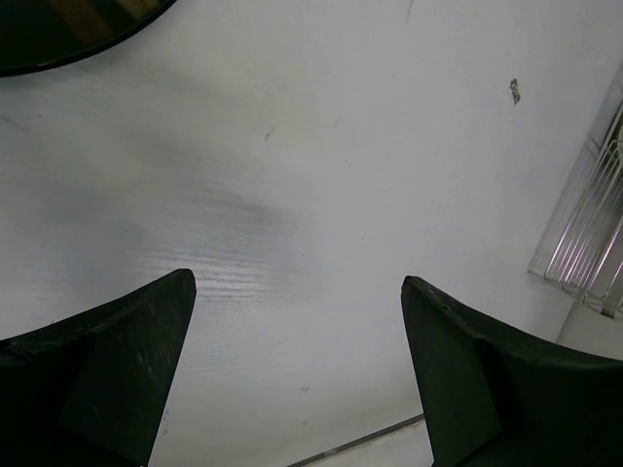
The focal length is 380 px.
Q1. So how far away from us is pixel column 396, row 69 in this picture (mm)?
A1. 261 mm

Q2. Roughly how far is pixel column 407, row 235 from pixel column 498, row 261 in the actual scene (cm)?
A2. 20.6 cm

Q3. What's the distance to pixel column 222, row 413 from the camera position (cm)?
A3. 26.9 cm

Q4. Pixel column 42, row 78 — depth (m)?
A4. 0.148 m

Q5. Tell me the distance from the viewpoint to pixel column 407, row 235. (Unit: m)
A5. 0.335 m

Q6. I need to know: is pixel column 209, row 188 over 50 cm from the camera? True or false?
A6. false

